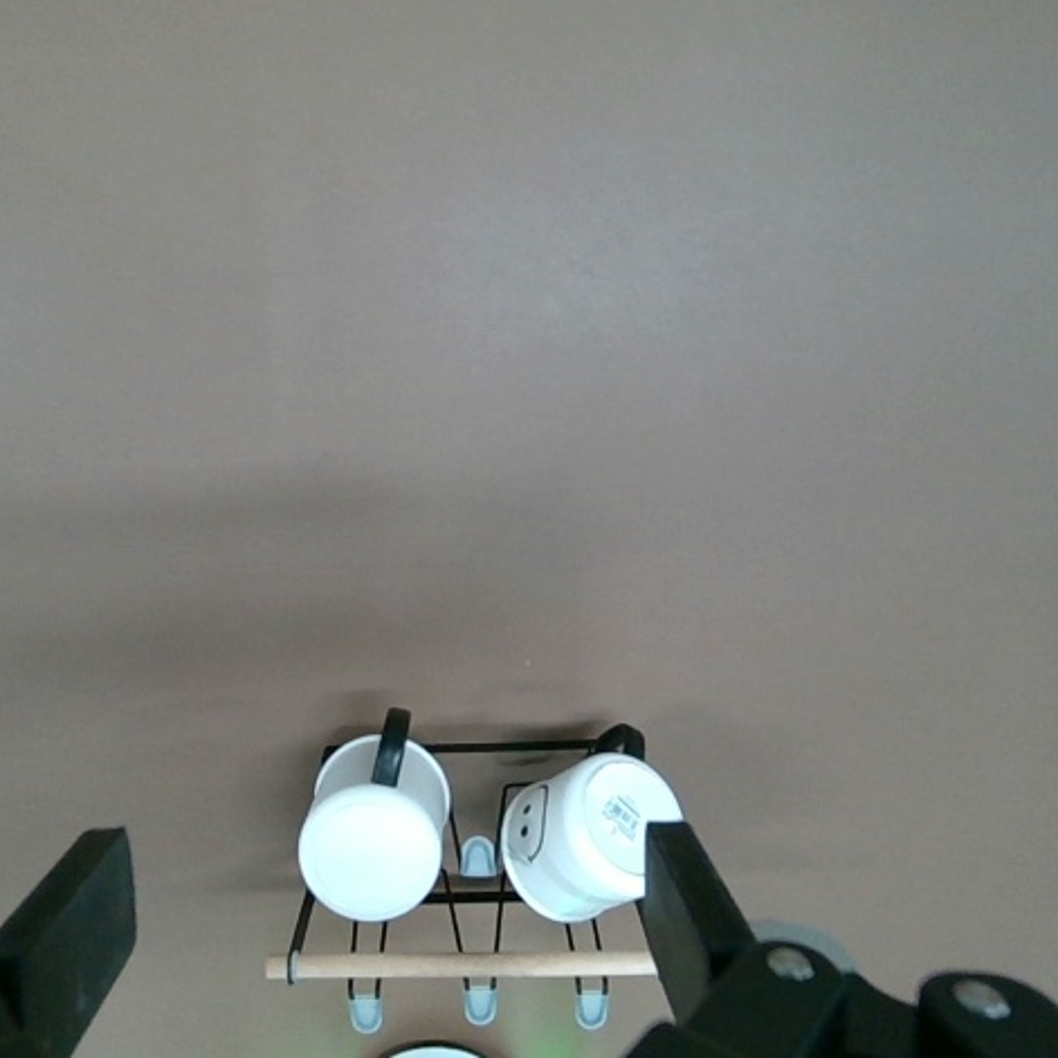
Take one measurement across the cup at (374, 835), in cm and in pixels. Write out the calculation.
Actual size ≈ 12.2 cm
Opposite edges: (350, 916), (410, 716)
Size in pixels = √((410 − 350)² + (916 − 716)²) = 209 px
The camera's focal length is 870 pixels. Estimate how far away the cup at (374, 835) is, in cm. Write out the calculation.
Distance = focal length × actual size / size in pixels = 870 × 12.2 / 209 = 50.8 cm
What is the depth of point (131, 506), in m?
0.63
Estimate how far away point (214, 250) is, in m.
0.60
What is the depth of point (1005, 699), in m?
0.65
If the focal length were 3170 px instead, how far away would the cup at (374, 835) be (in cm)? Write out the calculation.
Distance = focal length × actual size / size in pixels = 3170 × 12.2 / 209 = 185.0 cm
